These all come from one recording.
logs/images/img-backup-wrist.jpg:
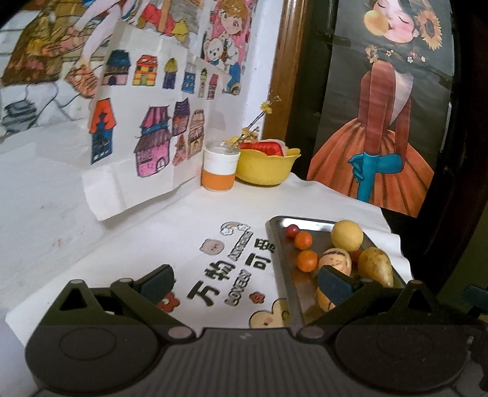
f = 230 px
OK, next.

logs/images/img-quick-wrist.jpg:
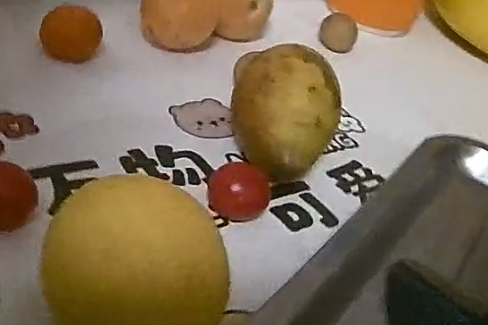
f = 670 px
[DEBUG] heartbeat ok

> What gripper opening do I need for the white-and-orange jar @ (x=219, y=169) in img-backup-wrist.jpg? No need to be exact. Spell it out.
Seventy-nine millimetres
